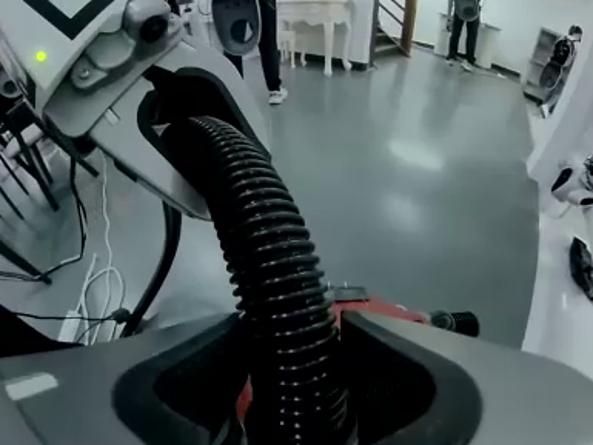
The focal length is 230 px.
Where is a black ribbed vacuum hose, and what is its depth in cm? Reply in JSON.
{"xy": [296, 367], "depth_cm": 8.2}
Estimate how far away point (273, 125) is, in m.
1.56
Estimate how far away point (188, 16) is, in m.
3.06
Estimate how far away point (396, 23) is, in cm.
301.5
